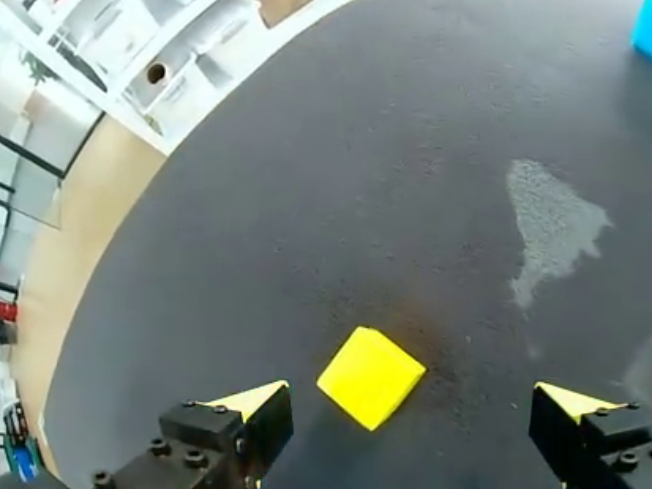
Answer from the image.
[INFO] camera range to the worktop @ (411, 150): 17.3 centimetres
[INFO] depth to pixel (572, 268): 12.2 centimetres
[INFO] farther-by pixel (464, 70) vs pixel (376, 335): 4.4 centimetres
